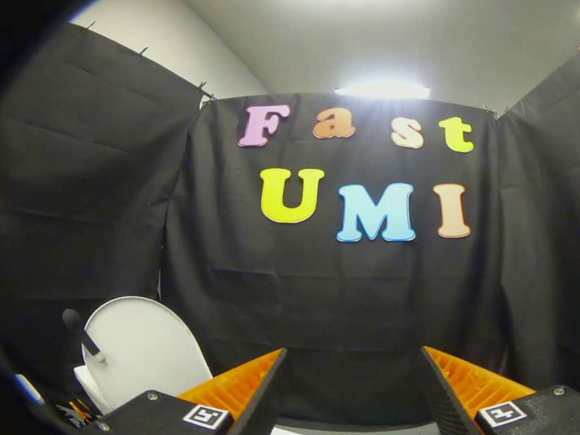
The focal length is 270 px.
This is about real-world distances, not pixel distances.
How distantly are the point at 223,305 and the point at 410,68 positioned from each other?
281.0 centimetres

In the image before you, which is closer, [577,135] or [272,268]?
[577,135]

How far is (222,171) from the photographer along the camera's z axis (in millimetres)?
1348

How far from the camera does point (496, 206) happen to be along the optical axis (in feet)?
3.171

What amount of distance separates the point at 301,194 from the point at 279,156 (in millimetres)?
276

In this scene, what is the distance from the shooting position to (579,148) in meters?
0.485

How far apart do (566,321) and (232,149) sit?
170.8cm

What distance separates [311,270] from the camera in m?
1.152

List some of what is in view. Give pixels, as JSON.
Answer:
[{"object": "short black handle", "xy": [79, 330]}]

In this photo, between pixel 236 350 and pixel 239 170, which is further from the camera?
pixel 239 170

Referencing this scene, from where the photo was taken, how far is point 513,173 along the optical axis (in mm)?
924

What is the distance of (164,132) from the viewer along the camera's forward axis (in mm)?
1295

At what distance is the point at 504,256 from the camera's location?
2.688 feet

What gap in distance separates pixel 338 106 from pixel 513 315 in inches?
58.02

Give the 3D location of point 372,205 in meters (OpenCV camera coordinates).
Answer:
(0.372, -0.068, 1.180)

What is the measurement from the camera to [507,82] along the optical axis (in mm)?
1697

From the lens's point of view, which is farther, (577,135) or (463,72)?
(463,72)

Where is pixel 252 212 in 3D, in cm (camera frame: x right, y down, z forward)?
(-18.2, -2.9, 128.1)
